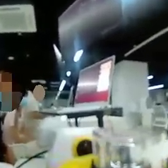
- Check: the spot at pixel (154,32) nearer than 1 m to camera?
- No
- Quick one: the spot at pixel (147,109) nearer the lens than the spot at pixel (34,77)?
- Yes
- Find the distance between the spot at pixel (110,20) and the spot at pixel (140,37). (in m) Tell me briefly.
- 3.53 m
